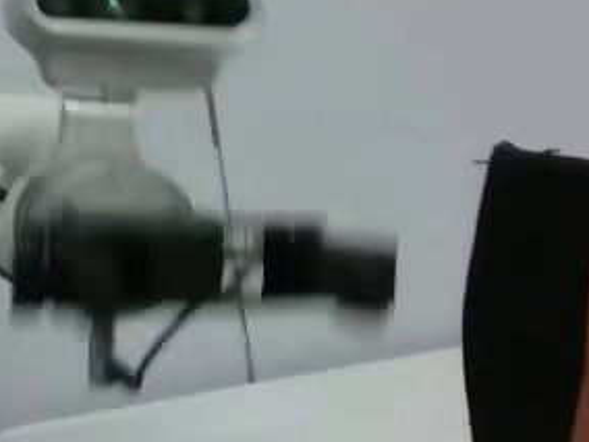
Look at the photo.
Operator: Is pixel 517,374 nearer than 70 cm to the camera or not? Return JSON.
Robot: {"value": true}
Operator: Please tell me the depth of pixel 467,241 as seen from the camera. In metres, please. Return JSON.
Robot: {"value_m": 0.904}
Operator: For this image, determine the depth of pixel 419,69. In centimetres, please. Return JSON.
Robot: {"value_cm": 87.9}
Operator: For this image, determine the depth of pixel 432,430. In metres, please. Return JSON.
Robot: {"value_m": 0.752}
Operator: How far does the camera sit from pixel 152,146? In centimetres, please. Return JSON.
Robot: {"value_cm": 85.0}
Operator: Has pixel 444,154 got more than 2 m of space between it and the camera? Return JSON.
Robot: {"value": false}
